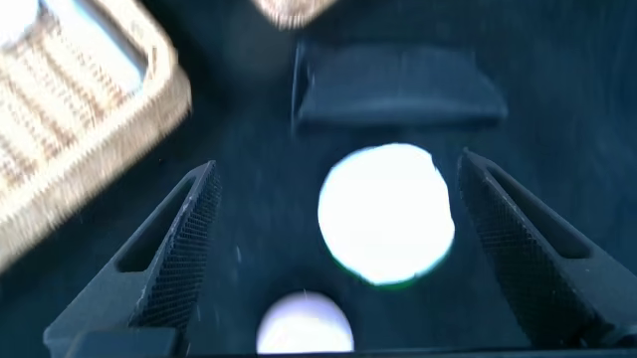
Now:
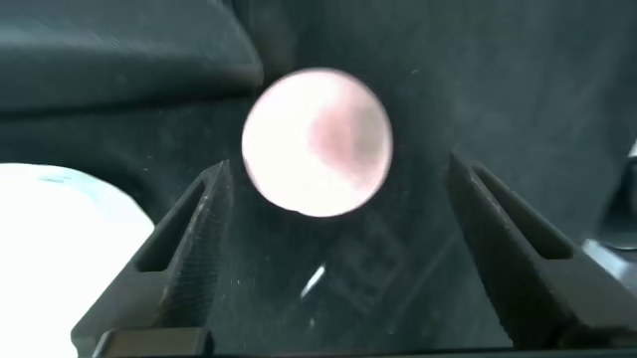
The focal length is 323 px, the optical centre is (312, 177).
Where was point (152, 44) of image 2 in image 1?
[468, 102]
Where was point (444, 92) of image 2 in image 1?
[592, 136]
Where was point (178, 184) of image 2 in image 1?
[446, 170]
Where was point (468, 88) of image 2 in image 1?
[610, 134]
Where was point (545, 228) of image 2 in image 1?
on the gripper
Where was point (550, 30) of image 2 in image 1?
out of view
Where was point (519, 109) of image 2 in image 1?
out of view
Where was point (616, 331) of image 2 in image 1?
on the gripper
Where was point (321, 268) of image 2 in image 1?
hidden
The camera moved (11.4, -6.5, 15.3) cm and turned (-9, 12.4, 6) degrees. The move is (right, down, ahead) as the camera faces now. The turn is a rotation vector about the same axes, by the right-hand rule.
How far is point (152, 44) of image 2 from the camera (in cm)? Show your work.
In image 1: (468, 102)
Lens distortion: small
With the camera's turn undone = (468, 102) rotated by (9, -12.4, -6) degrees = (384, 42)
Parallax in x = 384 − 152 = 232 px
Pixels from centre = 384 − 312 = 72 px
Depth = (focal length × move right − pixels from centre × move ahead) / parallax = (323 × 11.4 − 72 × 15.3) / 232 = (3682.2 − 1101.6) / 232 = 2580.6 / 232 = 11.1 cm
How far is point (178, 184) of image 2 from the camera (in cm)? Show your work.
In image 1: (446, 170)
Lens distortion: small
With the camera's turn undone = (446, 170) rotated by (9, -12.4, -6) degrees = (367, 111)
Parallax in x = 367 − 178 = 189 px
Pixels from centre = 367 − 312 = 55 px
Depth = (focal length × move right − pixels from centre × move ahead) / parallax = (323 × 11.4 − 55 × 15.3) / 189 = (3682.2 − 841.5) / 189 = 2840.7 / 189 = 15.0 cm
